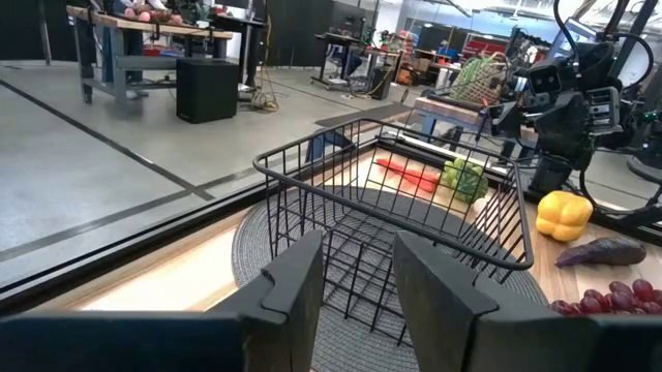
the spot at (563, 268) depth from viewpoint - 0.45 metres
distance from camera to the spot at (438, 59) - 5.09 metres
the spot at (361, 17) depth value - 5.18 metres
